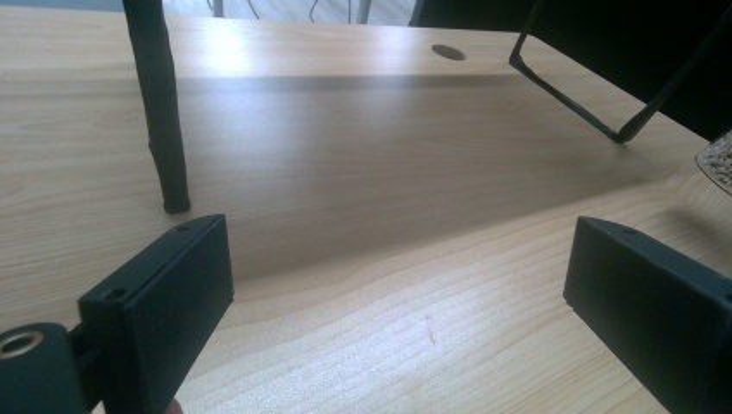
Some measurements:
1. Compute the depth of the point at (239, 325) in camera coordinates.
154 millimeters
2. Compute the depth of the point at (31, 68) in camera coordinates.
256 millimeters
3. Compute the depth of the point at (410, 226) in camera coordinates.
217 millimeters
4. Compute the depth of the point at (85, 202) in camera coordinates.
185 millimeters
